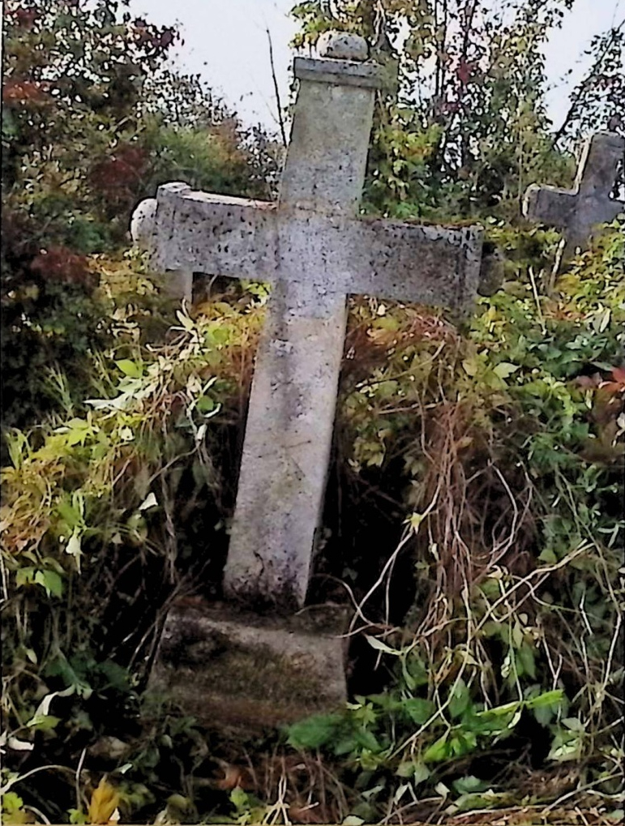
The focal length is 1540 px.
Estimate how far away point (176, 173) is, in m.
4.128
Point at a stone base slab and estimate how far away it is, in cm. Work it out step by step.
Pixel: (252, 665)
Endpoints: (154, 665), (344, 666)
Apparent span = √((344 − 154)² + (666 − 665)²) = 190 px
Physical span ≈ 44.8 cm
Depth = focal length × physical span ÷ apparent span = 1540 × 44.8 ÷ 190 = 363.1 cm
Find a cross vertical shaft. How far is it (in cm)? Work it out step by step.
Pixel: (298, 344)
Endpoints: (265, 600), (340, 62)
Apparent span = √((340 − 265)² + (600 − 62)²) = 543 px
Physical span ≈ 128.4 cm
Depth = focal length × physical span ÷ apparent span = 1540 × 128.4 ÷ 543 = 364.2 cm
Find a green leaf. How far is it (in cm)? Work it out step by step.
Pixel: (314, 731)
Endpoints: (287, 741), (344, 719)
Apparent span = √((344 − 287)² + (741 − 719)²) = 61 px
Physical span ≈ 14.0 cm
Depth = focal length × physical span ÷ apparent span = 1540 × 14.0 ÷ 61 = 353.4 cm
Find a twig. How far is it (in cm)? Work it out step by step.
Pixel: (276, 91)
Endpoints: (267, 28), (284, 147)
Apparent span = √((284 − 267)² + (147 − 28)²) = 120 px
Physical span ≈ 31.5 cm
Depth = focal length × physical span ÷ apparent span = 1540 × 31.5 ÷ 120 = 404.2 cm
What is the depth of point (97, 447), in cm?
381.7
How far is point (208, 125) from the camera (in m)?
4.021
